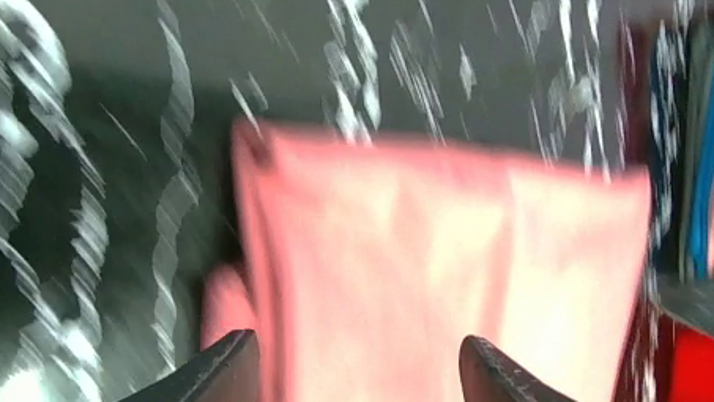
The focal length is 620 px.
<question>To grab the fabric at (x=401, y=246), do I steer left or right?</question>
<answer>Right, no doubt.</answer>
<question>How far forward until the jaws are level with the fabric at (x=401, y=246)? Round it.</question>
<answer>I'd say 10 cm.</answer>
